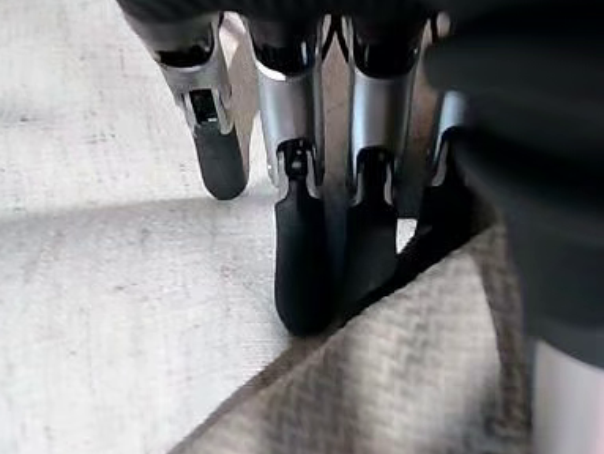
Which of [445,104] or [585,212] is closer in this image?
[585,212]

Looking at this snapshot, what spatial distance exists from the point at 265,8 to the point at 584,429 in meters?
0.082

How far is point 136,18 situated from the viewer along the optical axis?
0.305ft

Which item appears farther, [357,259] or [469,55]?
[357,259]

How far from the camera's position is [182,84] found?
12.6cm

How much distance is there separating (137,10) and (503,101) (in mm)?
62

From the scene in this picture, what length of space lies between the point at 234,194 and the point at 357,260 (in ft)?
0.158

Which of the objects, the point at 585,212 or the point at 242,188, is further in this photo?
the point at 242,188

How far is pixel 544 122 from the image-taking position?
0.059 m

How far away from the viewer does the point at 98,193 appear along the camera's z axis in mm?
162

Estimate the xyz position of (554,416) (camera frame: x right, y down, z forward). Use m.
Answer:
(0.041, 0.031, 0.076)

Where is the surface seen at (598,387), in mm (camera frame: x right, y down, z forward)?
(43, 23, 69)

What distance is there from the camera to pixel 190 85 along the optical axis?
0.126 m

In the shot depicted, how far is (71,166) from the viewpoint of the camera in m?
0.167

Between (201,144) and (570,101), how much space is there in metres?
0.099

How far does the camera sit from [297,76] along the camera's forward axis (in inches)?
4.92

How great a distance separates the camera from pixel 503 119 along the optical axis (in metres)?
0.063

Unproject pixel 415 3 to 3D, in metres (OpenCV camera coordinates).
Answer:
(0.017, -0.034, 0.081)

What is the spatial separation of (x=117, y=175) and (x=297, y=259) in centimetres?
7.2

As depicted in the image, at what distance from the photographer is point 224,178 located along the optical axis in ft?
0.493

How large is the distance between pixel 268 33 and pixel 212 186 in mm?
52
